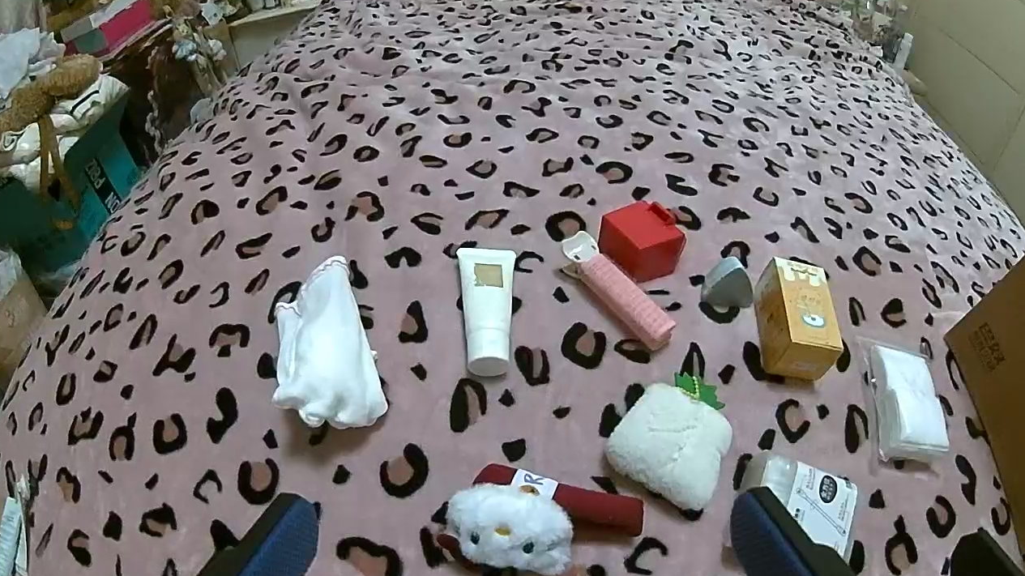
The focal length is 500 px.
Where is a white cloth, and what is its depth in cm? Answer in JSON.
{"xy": [329, 379], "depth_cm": 27.9}
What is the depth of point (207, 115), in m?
0.59
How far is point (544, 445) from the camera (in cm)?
31.2
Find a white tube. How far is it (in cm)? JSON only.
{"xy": [482, 270], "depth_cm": 36.3}
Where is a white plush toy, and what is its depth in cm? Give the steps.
Location: (500, 525)
Endpoints: (446, 518), (572, 537)
Apparent size = √((572 − 446)² + (537 − 518)²) = 127 px
Actual size ≈ 6.7 cm
Depth = focal length × actual size ÷ apparent size = 500 × 6.7 ÷ 127 = 26.4 cm
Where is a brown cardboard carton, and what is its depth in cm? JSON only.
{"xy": [792, 295], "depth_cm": 31.9}
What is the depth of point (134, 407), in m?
0.31
